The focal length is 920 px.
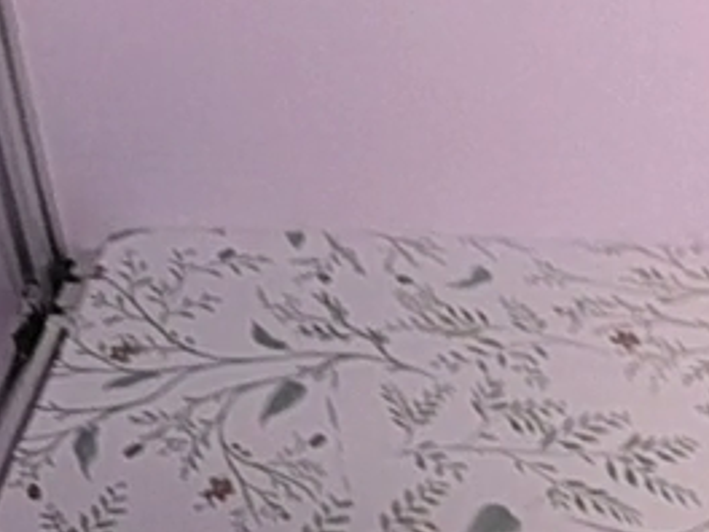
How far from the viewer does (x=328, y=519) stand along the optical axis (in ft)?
1.23

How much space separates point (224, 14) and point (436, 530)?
0.911 feet

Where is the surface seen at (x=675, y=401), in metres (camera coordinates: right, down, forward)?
(0.158, 0.065, 0.426)

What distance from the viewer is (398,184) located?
1.698 feet

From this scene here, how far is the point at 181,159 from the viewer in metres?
0.52

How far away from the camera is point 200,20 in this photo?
1.523 feet

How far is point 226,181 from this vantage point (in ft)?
1.72

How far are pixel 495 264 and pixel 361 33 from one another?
14.9 cm

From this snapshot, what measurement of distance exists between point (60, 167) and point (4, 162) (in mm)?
37

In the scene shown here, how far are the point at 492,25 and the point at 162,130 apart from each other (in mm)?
191

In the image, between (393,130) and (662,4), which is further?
(393,130)

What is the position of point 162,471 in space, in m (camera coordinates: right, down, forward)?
(-0.085, 0.091, 0.394)

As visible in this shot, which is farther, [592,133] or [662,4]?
[592,133]

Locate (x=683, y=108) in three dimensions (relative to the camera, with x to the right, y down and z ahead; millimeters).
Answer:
(180, -87, 475)

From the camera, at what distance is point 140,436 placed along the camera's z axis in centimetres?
41.3

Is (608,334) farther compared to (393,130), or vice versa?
(393,130)

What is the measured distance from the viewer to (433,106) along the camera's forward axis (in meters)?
0.49

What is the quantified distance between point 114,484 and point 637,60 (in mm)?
337

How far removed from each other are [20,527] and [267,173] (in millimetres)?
243

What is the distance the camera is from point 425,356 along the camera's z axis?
1.493ft

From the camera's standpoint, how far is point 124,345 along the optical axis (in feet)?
1.52
